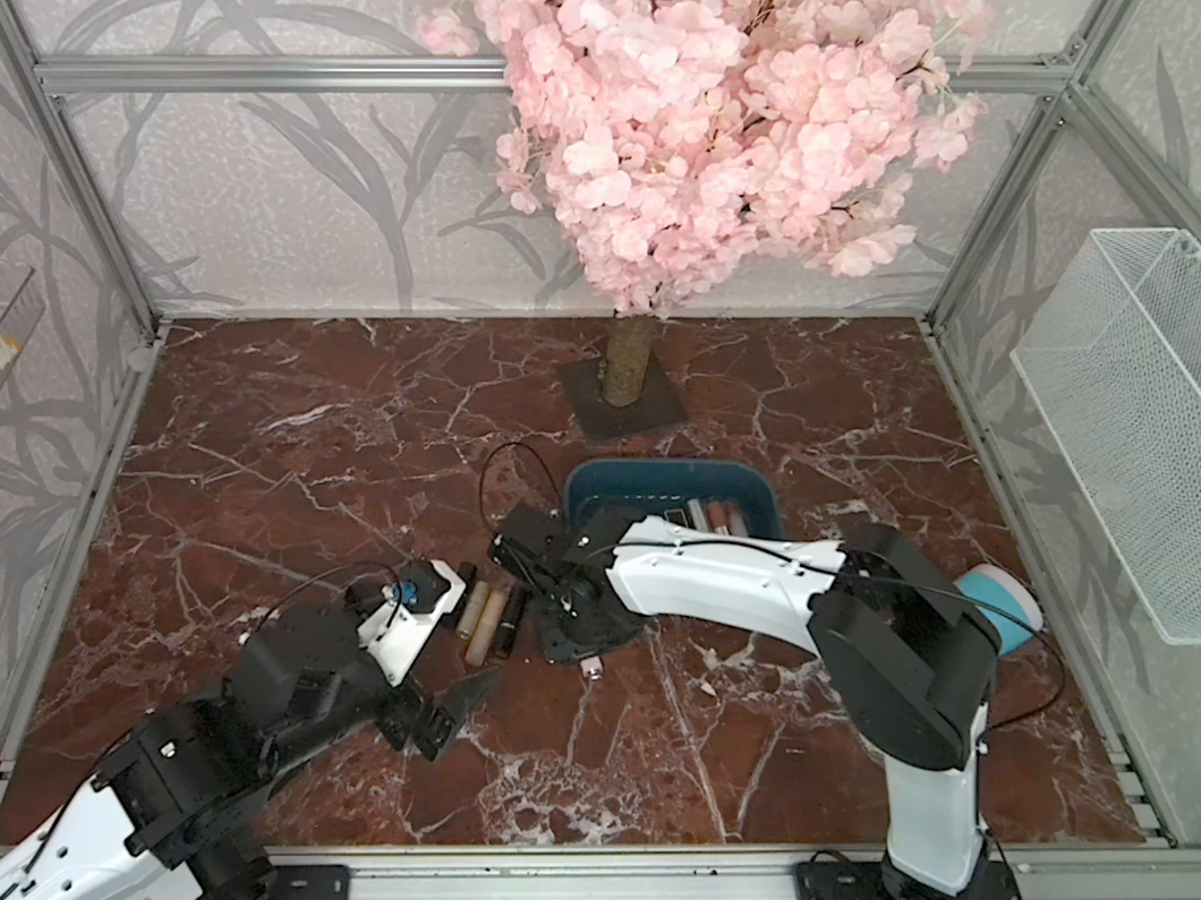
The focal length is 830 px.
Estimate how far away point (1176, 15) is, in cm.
84.4
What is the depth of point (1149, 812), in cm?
82.7
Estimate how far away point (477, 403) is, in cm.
113.9
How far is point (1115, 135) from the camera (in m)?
0.894
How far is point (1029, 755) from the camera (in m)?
0.842
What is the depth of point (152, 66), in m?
0.971
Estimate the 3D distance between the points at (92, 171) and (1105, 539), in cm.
118.9
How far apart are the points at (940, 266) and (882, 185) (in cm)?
54.9
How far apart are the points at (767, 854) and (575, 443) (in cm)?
50.1
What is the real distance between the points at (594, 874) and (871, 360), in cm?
77.3
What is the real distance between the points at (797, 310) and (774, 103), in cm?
62.6
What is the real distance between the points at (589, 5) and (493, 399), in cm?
65.0
